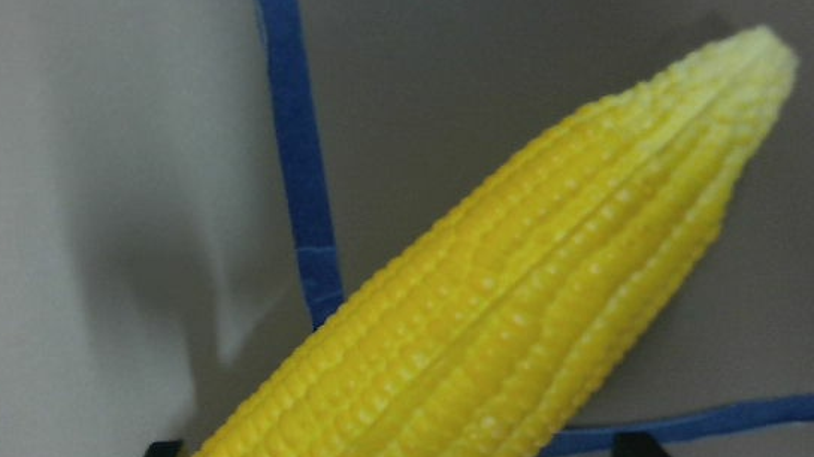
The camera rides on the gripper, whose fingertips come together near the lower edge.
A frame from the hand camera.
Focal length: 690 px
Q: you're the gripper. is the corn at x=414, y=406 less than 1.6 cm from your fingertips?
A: nope
